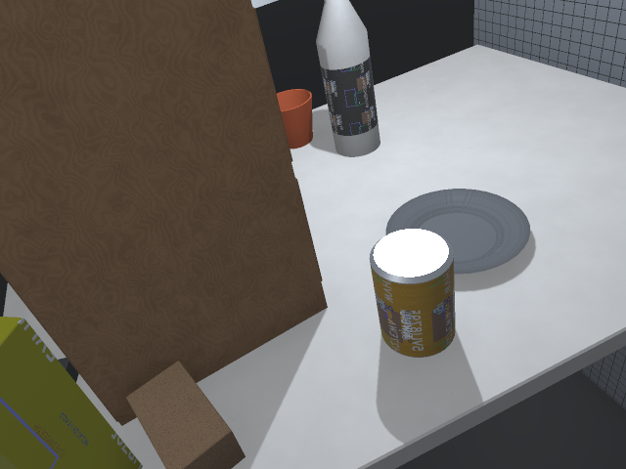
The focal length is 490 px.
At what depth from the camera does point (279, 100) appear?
898 mm

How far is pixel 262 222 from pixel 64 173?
0.18 m

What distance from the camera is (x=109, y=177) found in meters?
0.37

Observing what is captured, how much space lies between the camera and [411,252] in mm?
453

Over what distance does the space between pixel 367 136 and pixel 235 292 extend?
415 mm

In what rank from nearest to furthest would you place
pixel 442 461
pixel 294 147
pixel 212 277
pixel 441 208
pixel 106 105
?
1. pixel 106 105
2. pixel 212 277
3. pixel 441 208
4. pixel 294 147
5. pixel 442 461

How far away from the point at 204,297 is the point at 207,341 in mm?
57

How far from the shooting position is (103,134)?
13.88 inches

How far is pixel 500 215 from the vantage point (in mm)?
623

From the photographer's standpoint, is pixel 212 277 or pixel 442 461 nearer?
pixel 212 277

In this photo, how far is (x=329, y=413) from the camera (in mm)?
464

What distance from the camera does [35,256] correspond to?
14.45 inches

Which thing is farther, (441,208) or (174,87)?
(441,208)

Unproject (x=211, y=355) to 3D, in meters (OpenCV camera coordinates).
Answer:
(-0.107, 0.127, 0.511)

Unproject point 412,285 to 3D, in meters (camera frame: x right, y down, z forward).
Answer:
(0.085, 0.044, 0.430)

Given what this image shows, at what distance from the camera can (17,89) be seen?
311 mm

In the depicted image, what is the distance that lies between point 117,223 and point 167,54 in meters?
0.14
